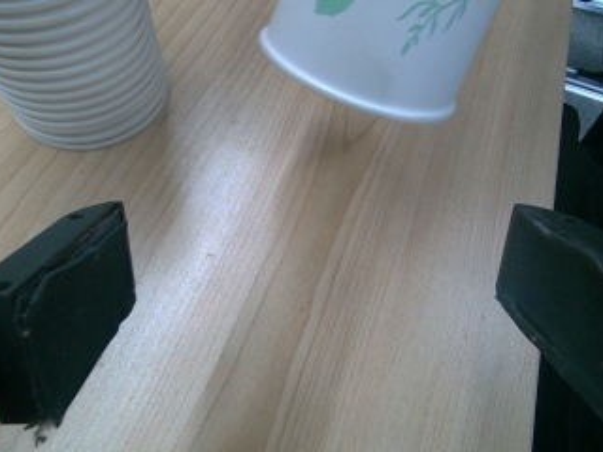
<question>What's the depth to the surface at (x=517, y=300)? (in m) Return JSON.</question>
<answer>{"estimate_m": 0.078}</answer>
<question>Along the optical axis, what's the offset from the surface at (x=104, y=266) to the surface at (x=355, y=294)? (in m) Return JSON.</question>
<answer>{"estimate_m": 0.084}</answer>
<question>The surface at (x=221, y=129) or the surface at (x=221, y=347), which one's closer? Return JSON.</question>
<answer>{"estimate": "surface at (x=221, y=347)"}</answer>
<question>distance from the surface at (x=221, y=129) to the surface at (x=421, y=390)? (in m) Return JSON.</question>
<answer>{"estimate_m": 0.142}</answer>
<question>What is the Euclidean distance between the surface at (x=221, y=347) and the surface at (x=517, y=300)? (in m) Return JSON.</question>
<answer>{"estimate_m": 0.105}</answer>
<question>For this image, determine the depth of the surface at (x=36, y=66). (in m) Return JSON.</question>
<answer>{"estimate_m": 0.141}</answer>
